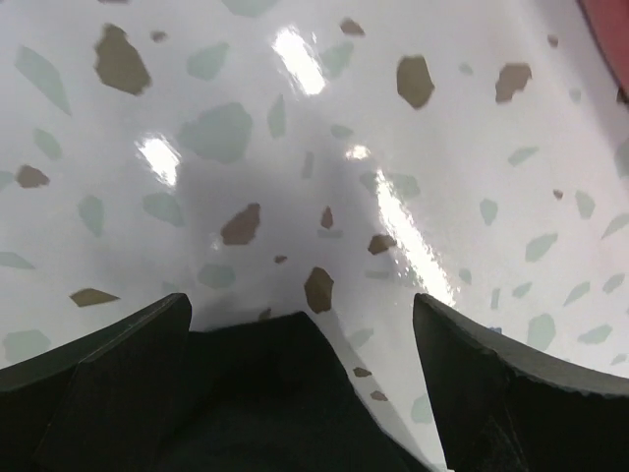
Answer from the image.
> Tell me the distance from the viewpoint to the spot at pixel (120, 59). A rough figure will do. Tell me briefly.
5 inches, roughly.
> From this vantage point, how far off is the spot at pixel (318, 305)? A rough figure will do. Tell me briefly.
I'd say 7 inches.
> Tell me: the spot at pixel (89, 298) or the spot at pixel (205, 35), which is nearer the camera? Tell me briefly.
The spot at pixel (205, 35) is closest.
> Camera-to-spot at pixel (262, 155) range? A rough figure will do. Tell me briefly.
About 6 inches from the camera.
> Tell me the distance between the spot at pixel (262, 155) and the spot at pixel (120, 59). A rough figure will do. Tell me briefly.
Close to 2 inches.
